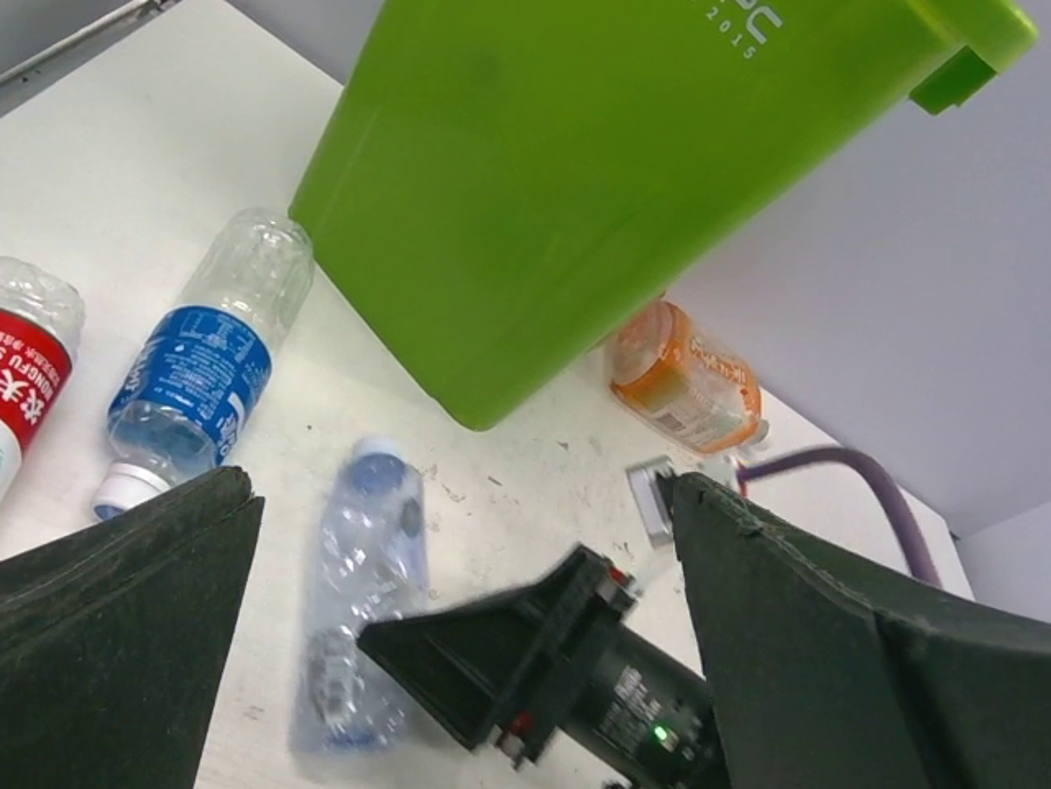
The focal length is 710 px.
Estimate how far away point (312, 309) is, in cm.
50.3
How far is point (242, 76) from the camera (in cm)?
60.6
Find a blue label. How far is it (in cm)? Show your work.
Position in the image: (201, 370)
Edges: (142, 350), (252, 409)
Apparent size = √((252 − 142)² + (409 − 350)²) = 125 px
Real size ≈ 6.1 cm
Depth = focal length × real size ÷ apparent size = 710 × 6.1 ÷ 125 = 34.6 cm
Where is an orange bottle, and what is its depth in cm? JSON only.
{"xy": [685, 382], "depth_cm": 63.4}
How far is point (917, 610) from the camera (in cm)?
7.7
